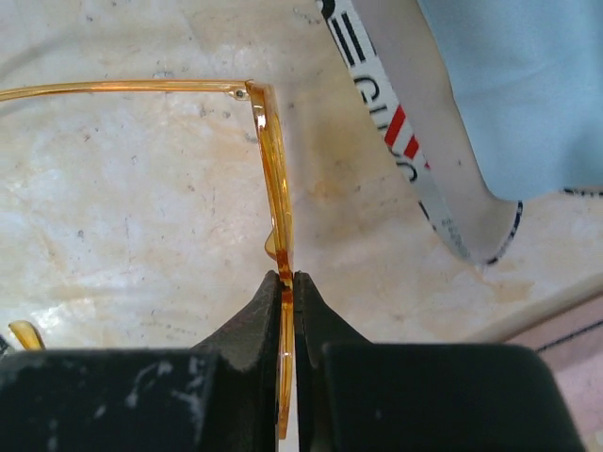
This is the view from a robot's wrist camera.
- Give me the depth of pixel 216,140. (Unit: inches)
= 6.5
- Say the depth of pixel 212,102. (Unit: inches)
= 6.2
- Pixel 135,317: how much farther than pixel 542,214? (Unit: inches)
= 1.3
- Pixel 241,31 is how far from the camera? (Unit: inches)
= 5.8
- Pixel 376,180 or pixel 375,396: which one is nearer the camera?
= pixel 375,396
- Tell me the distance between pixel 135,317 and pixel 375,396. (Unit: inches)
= 8.0
